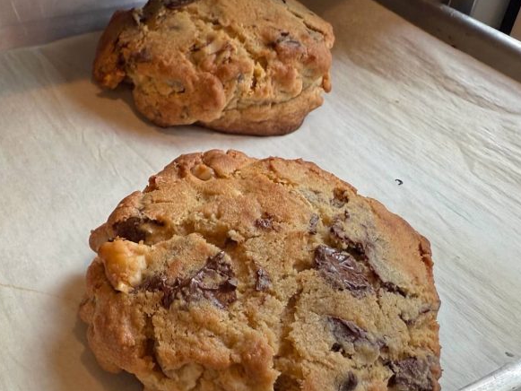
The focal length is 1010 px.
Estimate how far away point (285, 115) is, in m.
0.363
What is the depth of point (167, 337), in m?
0.267
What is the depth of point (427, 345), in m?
0.276
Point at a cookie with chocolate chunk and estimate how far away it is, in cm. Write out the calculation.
Location: (264, 299)
Edge pixels: (93, 249), (438, 346)
Apparent span = √((438 - 93)² + (346 - 249)²) = 358 px
Real span ≈ 9.8 cm
Distance from the camera = focal length · real span / apparent span = 1010 · 9.8 / 358 = 27.6 cm
